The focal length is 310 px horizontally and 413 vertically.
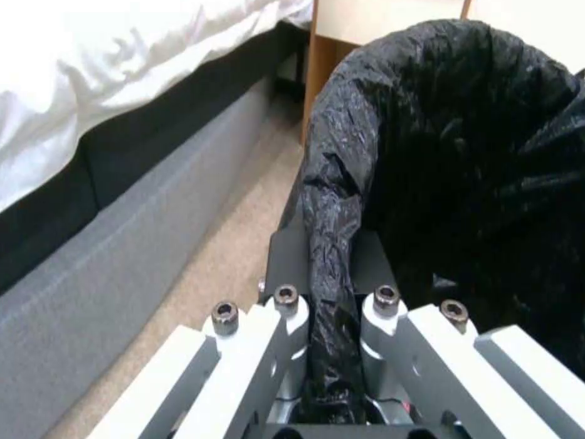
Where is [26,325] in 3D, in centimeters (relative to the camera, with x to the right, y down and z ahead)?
(-32.2, 9.6, 36.9)

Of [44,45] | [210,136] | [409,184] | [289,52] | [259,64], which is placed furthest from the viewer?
[289,52]

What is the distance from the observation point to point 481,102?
16.6cm

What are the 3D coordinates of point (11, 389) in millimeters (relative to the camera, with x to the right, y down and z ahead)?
(-344, 156, 374)

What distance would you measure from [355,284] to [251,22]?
0.61 meters

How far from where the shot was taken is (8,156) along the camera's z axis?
286 millimetres

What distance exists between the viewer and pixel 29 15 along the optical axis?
0.27 meters

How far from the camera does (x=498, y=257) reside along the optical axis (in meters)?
0.20

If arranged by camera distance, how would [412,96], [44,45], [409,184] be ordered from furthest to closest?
[44,45] > [409,184] > [412,96]

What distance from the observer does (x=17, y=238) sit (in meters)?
0.34

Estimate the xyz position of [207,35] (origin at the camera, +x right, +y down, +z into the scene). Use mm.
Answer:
(-140, -228, 506)

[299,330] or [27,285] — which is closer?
[299,330]

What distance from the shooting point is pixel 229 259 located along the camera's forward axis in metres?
0.70

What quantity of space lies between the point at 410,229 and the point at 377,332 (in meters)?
0.12

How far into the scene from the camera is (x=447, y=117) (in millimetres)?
166

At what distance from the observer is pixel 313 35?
91.7 centimetres

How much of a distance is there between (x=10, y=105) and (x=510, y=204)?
1.301 ft

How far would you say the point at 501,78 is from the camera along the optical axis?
162 millimetres

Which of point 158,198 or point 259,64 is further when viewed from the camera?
point 259,64

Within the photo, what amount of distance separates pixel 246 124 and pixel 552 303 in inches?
31.16

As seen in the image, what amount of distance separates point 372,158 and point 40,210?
1.319 ft

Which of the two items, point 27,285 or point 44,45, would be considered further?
point 27,285

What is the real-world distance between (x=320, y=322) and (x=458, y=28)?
0.433 ft
